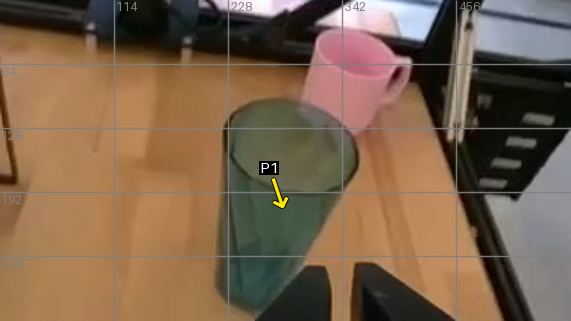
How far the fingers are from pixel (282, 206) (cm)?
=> approx. 25.0 cm
